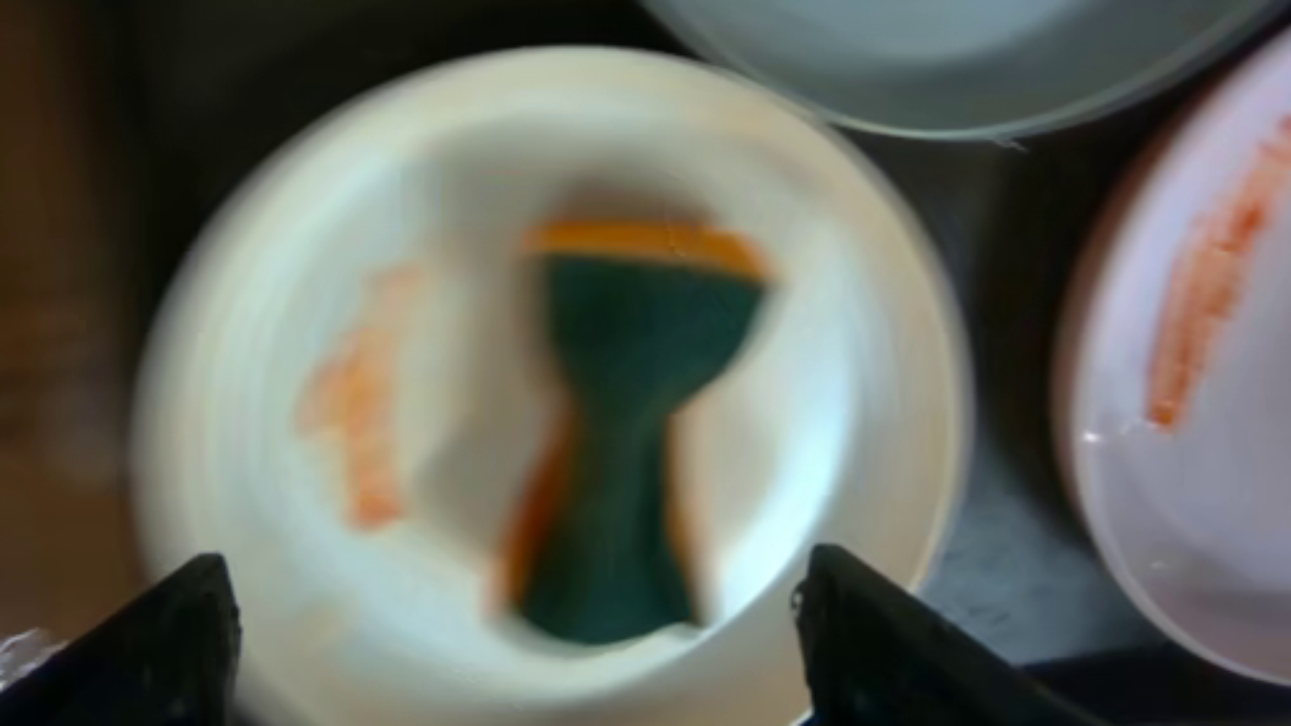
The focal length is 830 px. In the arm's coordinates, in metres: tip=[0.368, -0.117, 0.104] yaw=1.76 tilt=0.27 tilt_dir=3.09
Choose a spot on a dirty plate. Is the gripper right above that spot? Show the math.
Dirty plate: at (1195, 341)
Going straight down, the gripper lands at: (491, 352)
Error right in the image ≈ 0.190 m
Error up in the image ≈ 0.001 m
Image right, in the arm's axes = (cos(yaw), sin(yaw)) = (cos(1.76), sin(1.76)) = (-0.188, 0.982)
Image up, in the arm's axes = (-sin(yaw), cos(yaw)) = (-0.982, -0.188)
Move = error right · image right + error up · image up = 0.190 · (-0.188, 0.982) + 0.001 · (-0.982, -0.188) = (-0.037, 0.186) m
Target = tip + move = (0.368, -0.117) + (-0.037, 0.186) = (0.331, 0.069) m
Length of the move = √((-0.037)² + 0.186²) = 0.190 m
Lined up (within 0.02 m)? 0.190 ≥ 0.02, so no
